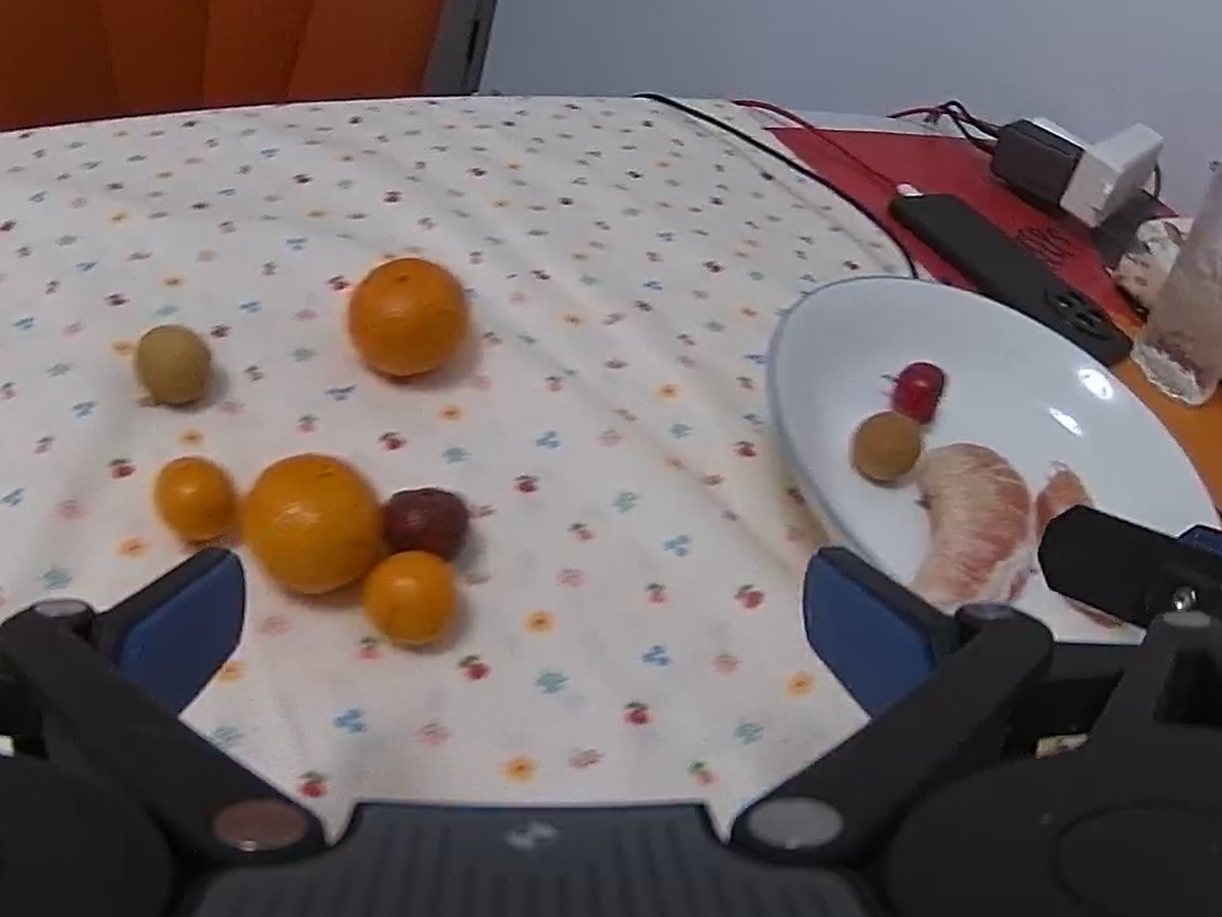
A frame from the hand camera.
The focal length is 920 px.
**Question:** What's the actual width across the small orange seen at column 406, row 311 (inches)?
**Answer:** about 1.7 in

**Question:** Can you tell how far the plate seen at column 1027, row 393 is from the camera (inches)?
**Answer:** about 14.6 in

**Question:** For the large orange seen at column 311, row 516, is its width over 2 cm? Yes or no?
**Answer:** yes

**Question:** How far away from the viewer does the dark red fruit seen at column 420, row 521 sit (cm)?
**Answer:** about 25.4 cm

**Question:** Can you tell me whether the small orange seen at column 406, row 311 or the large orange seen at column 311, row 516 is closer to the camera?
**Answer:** the large orange

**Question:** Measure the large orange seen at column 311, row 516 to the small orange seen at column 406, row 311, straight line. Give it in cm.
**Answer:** about 9.6 cm

